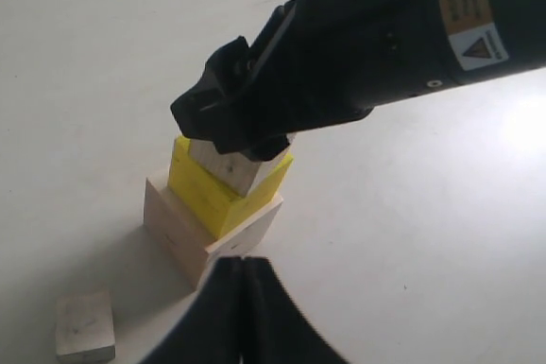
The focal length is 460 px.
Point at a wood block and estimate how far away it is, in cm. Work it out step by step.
Position in the image: (85, 339)
Edge pixels: (79, 295), (87, 362)
Size in pixels = sqrt((87 - 79)^2 + (362 - 295)^2) = 67 px
Real size ≈ 4.9 cm
Depth = focal length * real size / size in pixels = 460 * 4.9 / 67 = 33.6 cm
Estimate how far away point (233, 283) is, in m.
0.10
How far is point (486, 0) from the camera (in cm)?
14.8
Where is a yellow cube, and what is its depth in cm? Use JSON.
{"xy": [215, 203], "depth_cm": 31.5}
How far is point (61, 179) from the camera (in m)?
0.44
